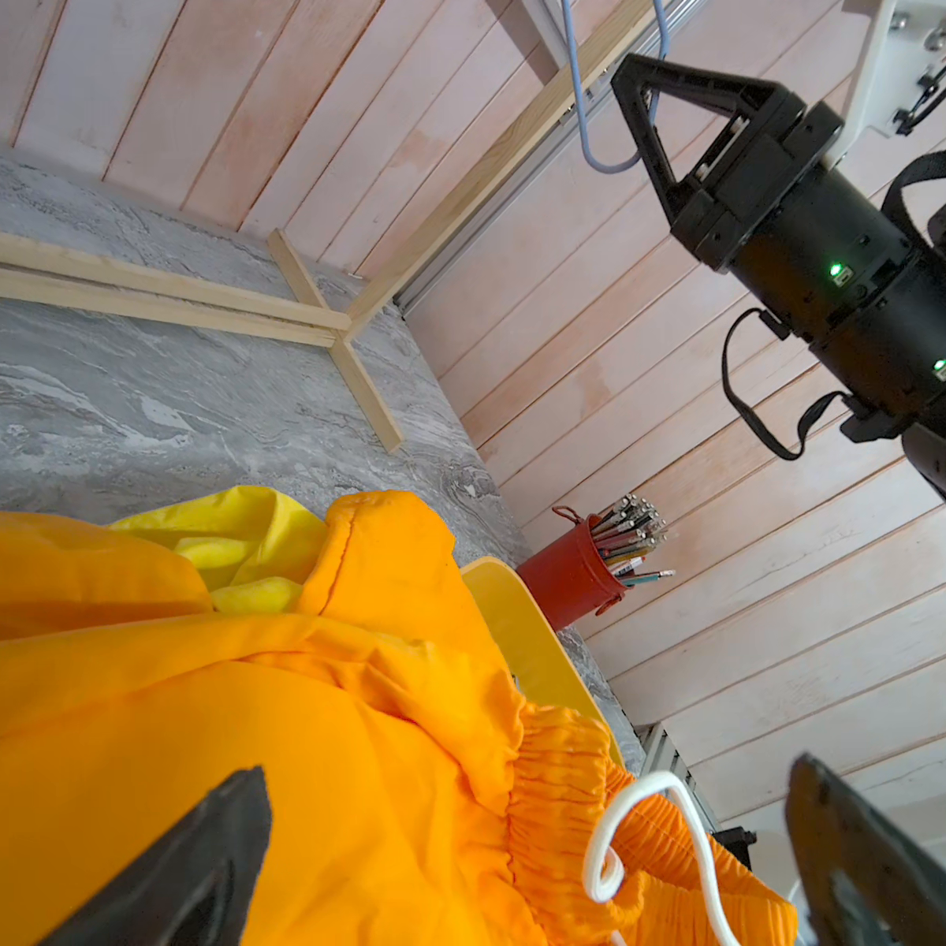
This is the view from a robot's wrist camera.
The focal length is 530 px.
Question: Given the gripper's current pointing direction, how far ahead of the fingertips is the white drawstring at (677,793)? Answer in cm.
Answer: 4.9 cm

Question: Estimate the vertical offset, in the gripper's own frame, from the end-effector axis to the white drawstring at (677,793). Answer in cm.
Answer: down: 7.4 cm

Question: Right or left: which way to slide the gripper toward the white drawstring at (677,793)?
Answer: right

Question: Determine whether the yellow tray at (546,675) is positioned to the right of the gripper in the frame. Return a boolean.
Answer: true

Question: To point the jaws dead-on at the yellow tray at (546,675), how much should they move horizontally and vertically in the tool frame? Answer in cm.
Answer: right: 2.1 cm and down: 30.4 cm

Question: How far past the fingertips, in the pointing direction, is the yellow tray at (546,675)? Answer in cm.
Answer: 32.3 cm

